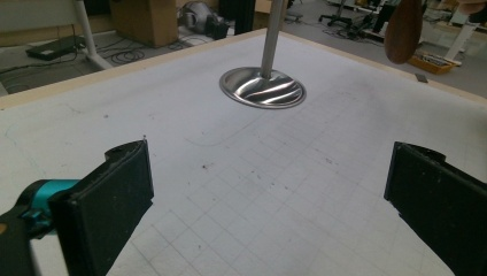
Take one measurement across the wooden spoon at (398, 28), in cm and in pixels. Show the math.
Physical size ≈ 4.5 cm
Edge pixels: (387, 26), (419, 34)
Size in the image = √((419 - 387)² + (34 - 26)²) = 33 px
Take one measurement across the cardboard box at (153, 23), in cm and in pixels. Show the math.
Physical size ≈ 57.8 cm
Edge pixels: (114, 23), (176, 23)
Size in the image = 176 - 114 = 62 px
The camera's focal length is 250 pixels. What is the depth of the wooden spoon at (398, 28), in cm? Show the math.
Depth = focal length · physical size / size in the image = 250 · 4.5 / 33 = 34.1 cm
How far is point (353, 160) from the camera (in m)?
0.307
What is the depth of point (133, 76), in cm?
41.4
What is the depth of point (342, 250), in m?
0.212
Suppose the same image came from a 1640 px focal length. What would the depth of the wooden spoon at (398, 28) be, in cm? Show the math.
Depth = focal length · physical size / size in the image = 1640 · 4.5 / 33 = 223.6 cm
